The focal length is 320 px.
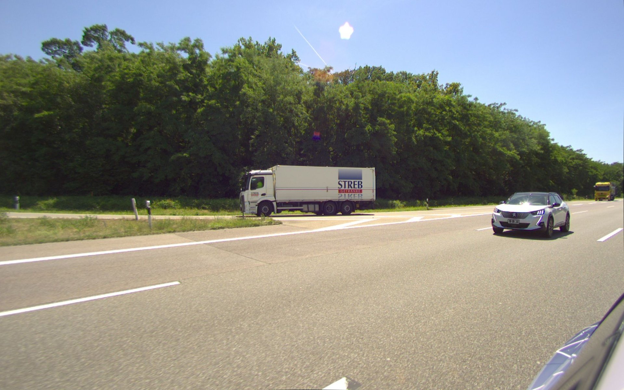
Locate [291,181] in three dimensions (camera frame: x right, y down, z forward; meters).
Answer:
(-1.08, -0.61, 21.56)

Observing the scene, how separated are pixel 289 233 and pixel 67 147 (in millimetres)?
30476

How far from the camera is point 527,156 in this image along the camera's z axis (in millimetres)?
60439

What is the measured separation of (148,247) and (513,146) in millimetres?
63485

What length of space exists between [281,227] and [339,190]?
33.5ft

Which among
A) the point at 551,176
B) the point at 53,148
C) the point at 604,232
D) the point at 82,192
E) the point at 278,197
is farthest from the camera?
the point at 551,176

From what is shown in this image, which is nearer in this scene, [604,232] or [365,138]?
[604,232]

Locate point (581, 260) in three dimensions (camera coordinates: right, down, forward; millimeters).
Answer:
(5959, 1443, 7011)

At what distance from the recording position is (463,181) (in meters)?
51.4

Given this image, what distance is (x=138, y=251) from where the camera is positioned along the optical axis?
8.03 m

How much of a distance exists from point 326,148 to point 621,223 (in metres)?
26.5

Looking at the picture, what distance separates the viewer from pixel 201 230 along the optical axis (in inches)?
476

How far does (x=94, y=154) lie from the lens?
3091 centimetres

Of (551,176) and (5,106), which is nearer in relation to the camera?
(5,106)

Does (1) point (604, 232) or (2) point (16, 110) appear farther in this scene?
(2) point (16, 110)

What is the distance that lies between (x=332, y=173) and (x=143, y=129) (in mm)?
20549

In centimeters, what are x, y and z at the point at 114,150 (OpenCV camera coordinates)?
(-1836, -369, 3067)

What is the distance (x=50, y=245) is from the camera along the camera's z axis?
8.98 metres

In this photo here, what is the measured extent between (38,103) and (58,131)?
476cm

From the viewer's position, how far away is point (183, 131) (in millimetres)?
31509

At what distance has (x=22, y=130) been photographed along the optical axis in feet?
108

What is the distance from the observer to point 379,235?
10834mm

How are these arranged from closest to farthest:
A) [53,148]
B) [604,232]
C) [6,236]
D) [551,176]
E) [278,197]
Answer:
[6,236] < [604,232] < [278,197] < [53,148] < [551,176]
